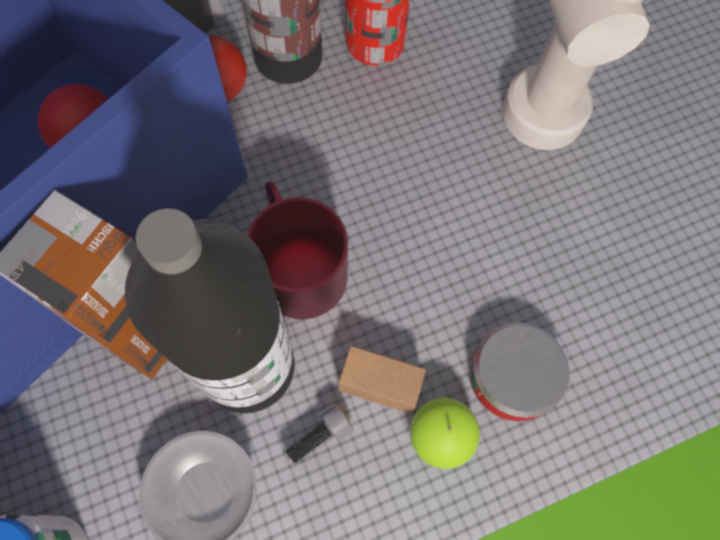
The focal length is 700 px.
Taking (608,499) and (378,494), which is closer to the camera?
(378,494)

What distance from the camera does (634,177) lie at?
72.0cm

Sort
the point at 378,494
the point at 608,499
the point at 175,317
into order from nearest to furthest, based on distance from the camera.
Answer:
the point at 175,317 < the point at 378,494 < the point at 608,499

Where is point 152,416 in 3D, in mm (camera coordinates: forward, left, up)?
(627, 187, -132)

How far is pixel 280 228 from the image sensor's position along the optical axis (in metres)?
0.654

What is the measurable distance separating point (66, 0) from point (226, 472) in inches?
17.82

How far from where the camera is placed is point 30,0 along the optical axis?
66.8cm

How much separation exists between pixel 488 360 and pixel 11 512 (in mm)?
433

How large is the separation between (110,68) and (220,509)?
1.477 ft

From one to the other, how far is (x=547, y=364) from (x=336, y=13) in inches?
17.78

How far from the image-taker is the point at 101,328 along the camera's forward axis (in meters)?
0.493

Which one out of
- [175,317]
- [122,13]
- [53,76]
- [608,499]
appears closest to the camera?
[175,317]

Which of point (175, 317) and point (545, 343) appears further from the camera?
point (545, 343)

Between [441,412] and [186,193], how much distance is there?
0.298 m

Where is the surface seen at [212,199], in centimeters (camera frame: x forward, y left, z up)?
(68.0, 14.4, 6.9)

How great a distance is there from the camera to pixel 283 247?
26.82 inches

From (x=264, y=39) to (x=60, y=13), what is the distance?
7.97 inches

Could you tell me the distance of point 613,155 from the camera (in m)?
0.728

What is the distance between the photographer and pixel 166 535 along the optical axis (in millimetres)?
569

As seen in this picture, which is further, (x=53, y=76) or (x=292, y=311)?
(x=53, y=76)

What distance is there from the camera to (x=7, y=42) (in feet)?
2.230

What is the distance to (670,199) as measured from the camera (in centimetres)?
71.2

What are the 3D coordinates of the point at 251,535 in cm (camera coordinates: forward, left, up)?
(59.5, 9.3, -22.7)
